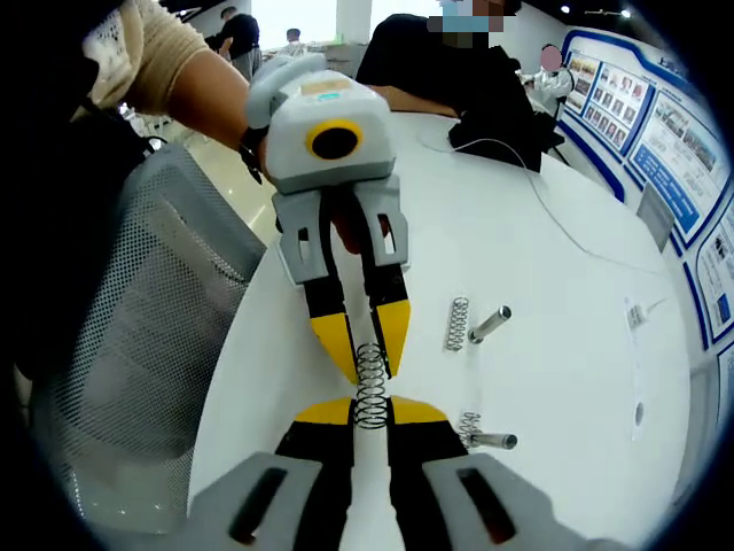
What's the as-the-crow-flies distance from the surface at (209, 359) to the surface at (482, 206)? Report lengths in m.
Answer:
0.414 m.
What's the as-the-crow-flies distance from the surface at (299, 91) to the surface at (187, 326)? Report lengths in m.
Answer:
0.231 m.
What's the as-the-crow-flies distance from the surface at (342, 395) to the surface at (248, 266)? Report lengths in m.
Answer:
0.176 m.
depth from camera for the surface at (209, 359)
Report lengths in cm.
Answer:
22.0 cm.
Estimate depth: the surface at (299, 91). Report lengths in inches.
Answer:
3.4 in.
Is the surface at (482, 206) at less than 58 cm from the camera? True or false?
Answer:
True.
